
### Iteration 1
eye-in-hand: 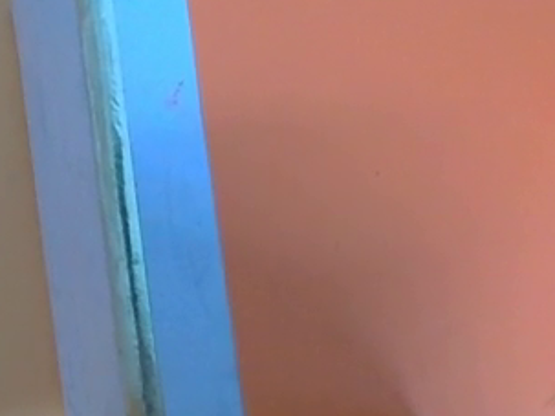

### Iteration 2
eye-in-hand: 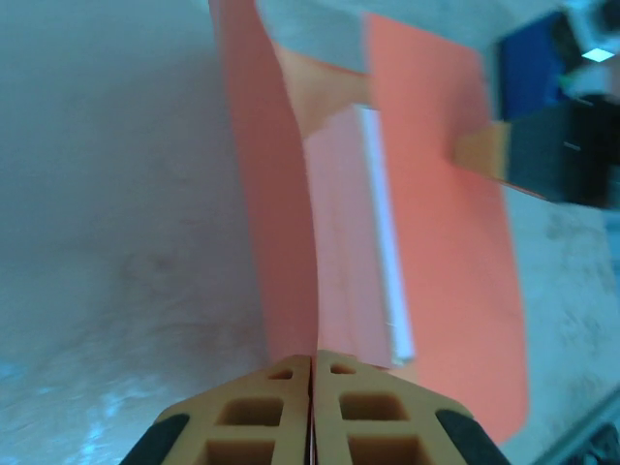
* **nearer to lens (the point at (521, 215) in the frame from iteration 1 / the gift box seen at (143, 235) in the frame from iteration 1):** The gift box seen at (143, 235) in the frame from iteration 1

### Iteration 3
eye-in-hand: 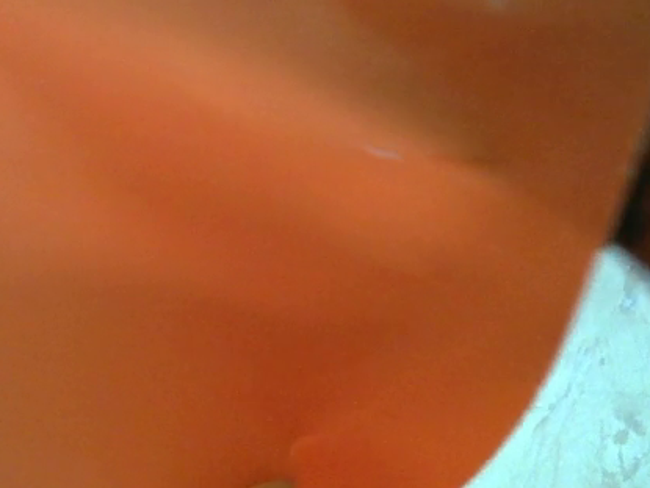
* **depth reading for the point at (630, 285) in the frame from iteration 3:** 14in

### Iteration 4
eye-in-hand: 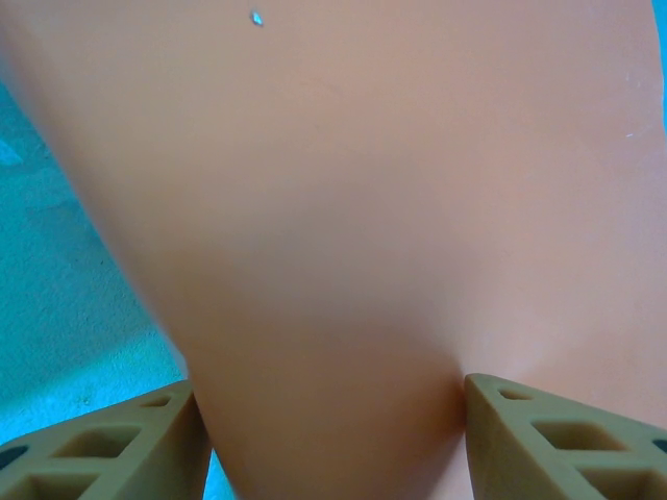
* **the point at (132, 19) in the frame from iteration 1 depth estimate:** 3in
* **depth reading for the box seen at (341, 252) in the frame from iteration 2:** 9in
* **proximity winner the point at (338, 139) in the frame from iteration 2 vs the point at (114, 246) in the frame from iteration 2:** The point at (114, 246) in the frame from iteration 2
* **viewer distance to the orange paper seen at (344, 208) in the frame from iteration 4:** 4in
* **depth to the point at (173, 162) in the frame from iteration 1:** 3in
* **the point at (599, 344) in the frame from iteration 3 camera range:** 13in
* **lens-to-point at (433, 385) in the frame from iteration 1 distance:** 4in
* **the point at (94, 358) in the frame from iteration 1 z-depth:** 3in
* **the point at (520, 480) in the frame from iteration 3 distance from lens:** 11in
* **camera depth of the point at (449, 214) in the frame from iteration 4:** 4in
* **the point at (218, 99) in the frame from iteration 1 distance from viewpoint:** 3in
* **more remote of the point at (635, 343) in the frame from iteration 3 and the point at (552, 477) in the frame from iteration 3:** The point at (635, 343) in the frame from iteration 3
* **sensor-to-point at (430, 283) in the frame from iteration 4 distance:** 4in
